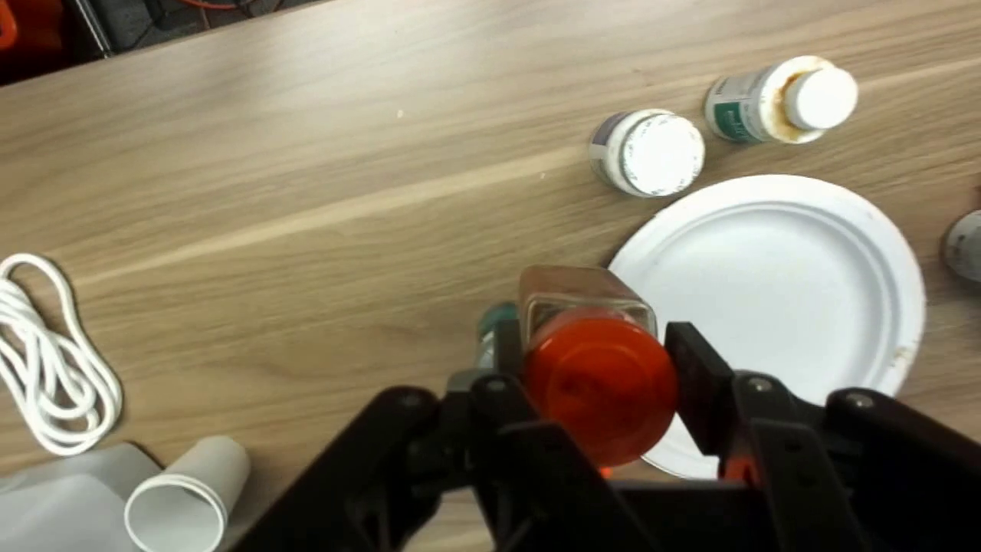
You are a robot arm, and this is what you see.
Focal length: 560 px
Using clock directions with 12 straight ahead, is the white bottle near (778, 104) nearer 3 o'clock or 9 o'clock for someone behind the camera facing the same way?
Answer: 3 o'clock
Which direction, left or right, would a camera pan that heads toward the plate near (771, 261)?
Answer: right
